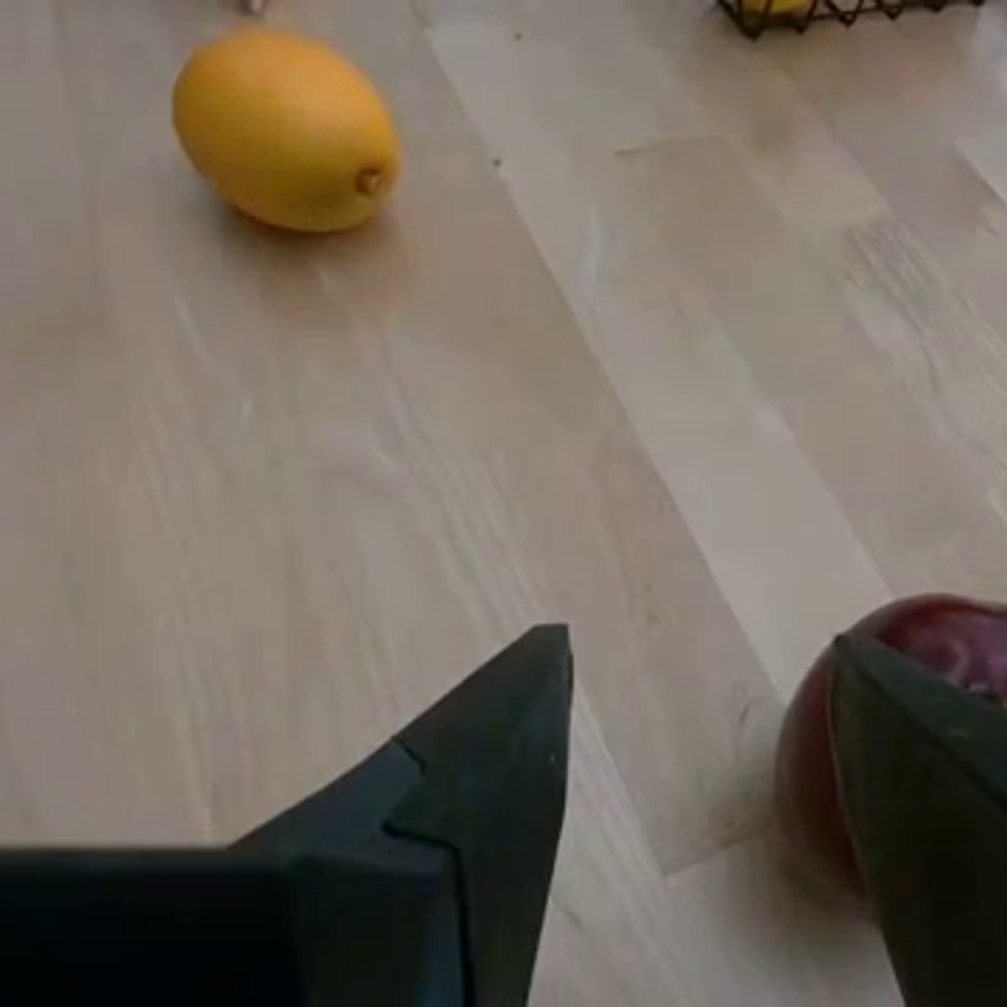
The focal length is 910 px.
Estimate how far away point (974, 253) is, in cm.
34.3
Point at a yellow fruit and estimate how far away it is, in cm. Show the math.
Location: (286, 127)
Opposite edges: (236, 206), (337, 55)
Apparent span = √((337 − 236)² + (206 − 55)²) = 182 px
True span ≈ 5.7 cm
Distance from the camera = focal length × true span ÷ apparent span = 910 × 5.7 ÷ 182 = 28.5 cm
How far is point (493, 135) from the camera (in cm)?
35.1
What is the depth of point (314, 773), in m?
0.217
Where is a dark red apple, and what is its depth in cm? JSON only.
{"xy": [1000, 647], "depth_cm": 17.0}
